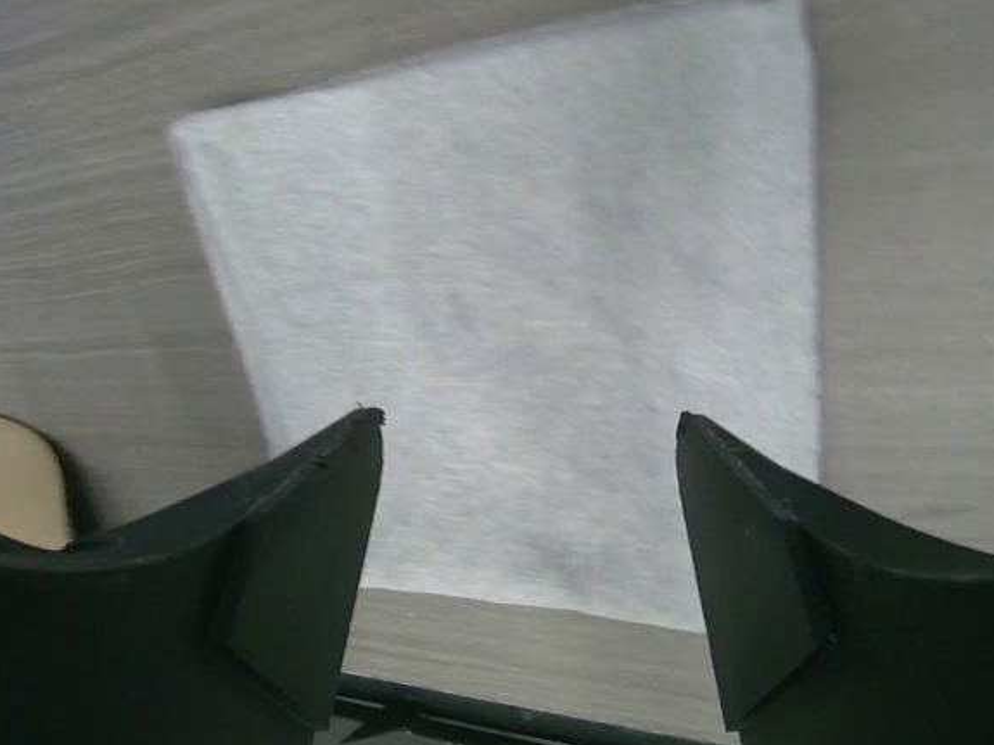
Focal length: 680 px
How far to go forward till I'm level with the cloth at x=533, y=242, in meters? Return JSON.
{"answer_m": 0.129}
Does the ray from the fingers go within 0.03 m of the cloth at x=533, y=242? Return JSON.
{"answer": false}
